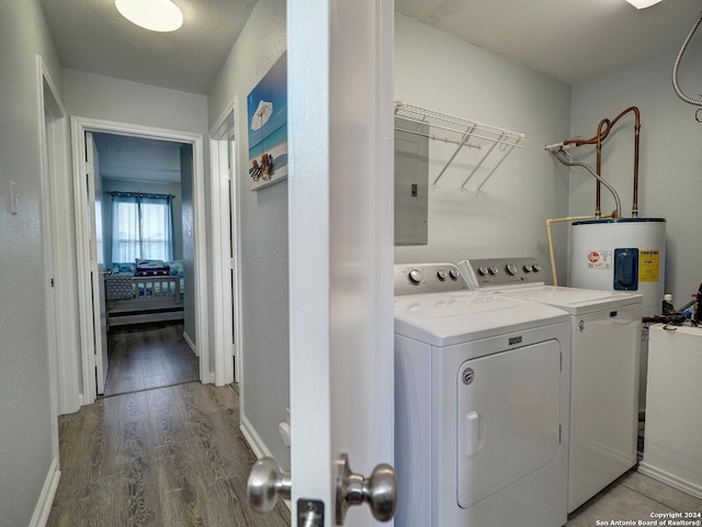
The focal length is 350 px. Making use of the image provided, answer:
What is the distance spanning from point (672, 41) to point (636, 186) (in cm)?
83

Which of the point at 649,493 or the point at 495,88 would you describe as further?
the point at 495,88

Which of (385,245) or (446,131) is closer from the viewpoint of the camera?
(385,245)

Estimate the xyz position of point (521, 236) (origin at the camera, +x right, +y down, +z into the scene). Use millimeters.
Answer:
(1177, -186, 2418)

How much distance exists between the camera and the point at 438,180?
2.03 m

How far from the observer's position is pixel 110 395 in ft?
8.91

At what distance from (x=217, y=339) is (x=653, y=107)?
3.48 m

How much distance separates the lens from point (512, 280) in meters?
1.93

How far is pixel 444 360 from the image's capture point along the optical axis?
986mm

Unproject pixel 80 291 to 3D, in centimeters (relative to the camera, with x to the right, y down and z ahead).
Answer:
(-197, 20, 256)

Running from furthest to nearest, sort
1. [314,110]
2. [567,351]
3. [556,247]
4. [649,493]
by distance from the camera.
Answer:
[556,247] > [649,493] > [567,351] > [314,110]

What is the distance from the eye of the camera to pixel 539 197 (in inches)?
98.0

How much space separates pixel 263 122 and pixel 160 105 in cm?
162

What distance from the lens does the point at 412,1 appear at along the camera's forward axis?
177 centimetres

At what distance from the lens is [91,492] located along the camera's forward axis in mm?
1664

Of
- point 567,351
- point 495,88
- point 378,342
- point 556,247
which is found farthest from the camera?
point 556,247

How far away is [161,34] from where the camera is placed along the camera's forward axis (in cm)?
204

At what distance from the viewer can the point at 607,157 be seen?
2451 mm

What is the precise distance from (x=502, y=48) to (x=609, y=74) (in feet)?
2.88

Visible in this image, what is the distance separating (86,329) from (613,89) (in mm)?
4122

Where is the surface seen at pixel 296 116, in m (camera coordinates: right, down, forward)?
(-0.05, -0.15, 0.35)

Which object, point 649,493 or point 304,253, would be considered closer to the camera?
point 304,253

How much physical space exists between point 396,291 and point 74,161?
2.51 m
